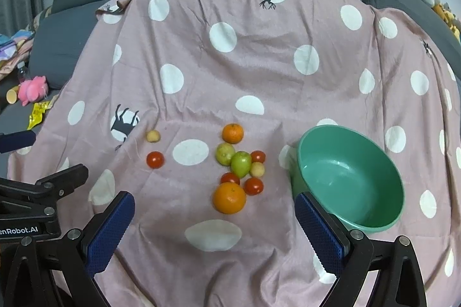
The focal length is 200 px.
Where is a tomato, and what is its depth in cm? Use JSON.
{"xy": [254, 185], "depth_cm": 28.3}
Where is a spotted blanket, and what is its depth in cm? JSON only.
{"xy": [277, 53], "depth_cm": 39.9}
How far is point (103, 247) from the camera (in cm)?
6.6
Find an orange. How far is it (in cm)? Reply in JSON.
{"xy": [229, 197], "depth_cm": 25.2}
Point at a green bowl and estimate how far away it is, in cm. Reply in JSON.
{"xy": [346, 171], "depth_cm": 31.5}
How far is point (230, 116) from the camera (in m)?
0.412
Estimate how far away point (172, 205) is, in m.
0.273
